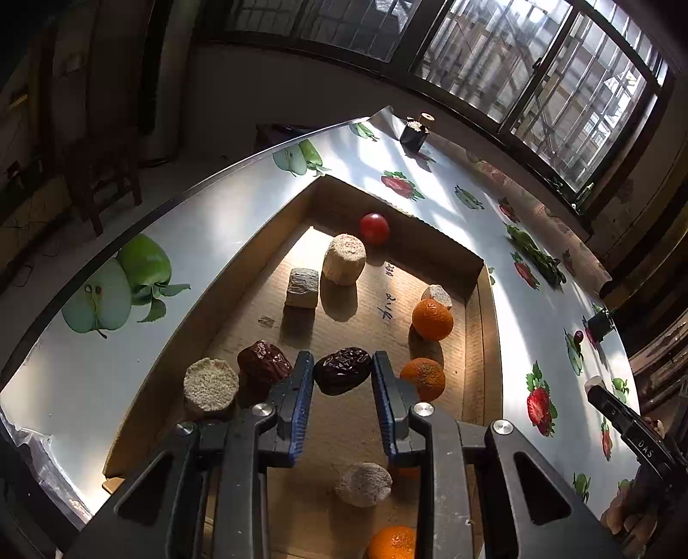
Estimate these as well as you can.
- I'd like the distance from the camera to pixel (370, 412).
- Somewhere near 16 cm.
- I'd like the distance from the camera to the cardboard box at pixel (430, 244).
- Somewhere near 27 cm.
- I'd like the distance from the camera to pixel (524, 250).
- Somewhere near 44 cm.
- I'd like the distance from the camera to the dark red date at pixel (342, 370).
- Somewhere near 11 cm.
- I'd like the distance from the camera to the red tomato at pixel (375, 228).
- Somewhere near 25 cm.
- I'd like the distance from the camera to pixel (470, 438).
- Somewhere near 7 cm.
